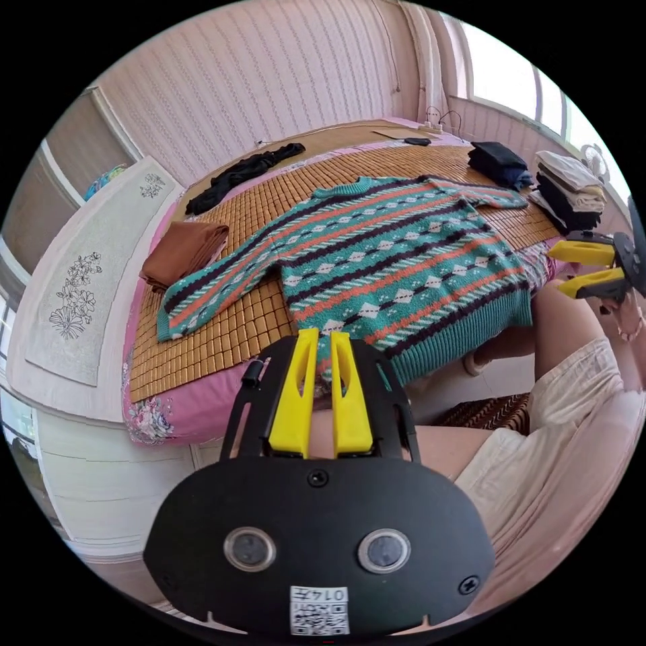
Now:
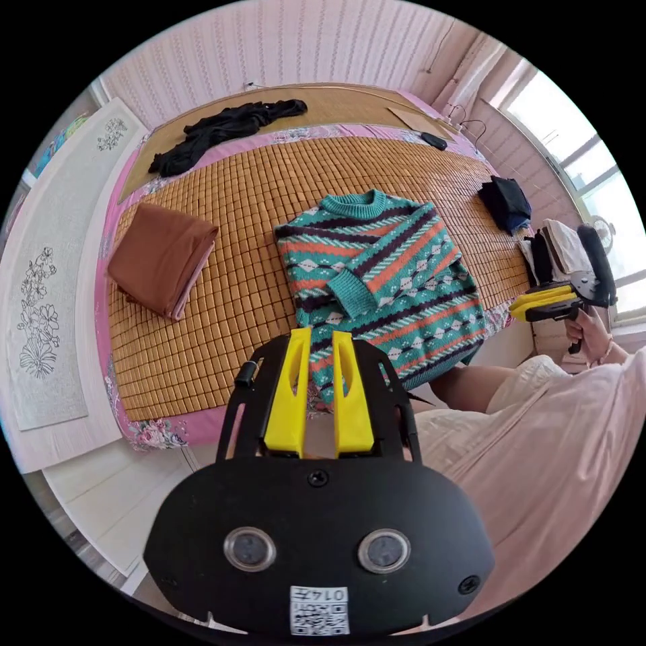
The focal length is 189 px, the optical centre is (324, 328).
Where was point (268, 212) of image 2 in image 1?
[271, 214]
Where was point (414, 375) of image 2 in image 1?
[442, 324]
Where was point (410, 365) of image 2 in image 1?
[431, 310]
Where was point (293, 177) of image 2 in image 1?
[292, 189]
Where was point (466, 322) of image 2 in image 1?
[493, 256]
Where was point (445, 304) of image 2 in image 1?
[459, 242]
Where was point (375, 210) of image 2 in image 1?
[361, 186]
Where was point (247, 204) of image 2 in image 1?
[255, 214]
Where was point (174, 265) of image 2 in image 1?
[189, 252]
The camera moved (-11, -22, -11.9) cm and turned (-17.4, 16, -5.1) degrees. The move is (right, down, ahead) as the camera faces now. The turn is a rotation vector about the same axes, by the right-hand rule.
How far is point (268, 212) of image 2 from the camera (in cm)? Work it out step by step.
Match in image 1: (271, 214)
Lens distortion: too large to triangulate
Depth ≈ 47.4 cm
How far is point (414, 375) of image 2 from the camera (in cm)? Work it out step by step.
Match in image 1: (442, 324)
Lens distortion: too large to triangulate
Depth ≈ 46.8 cm
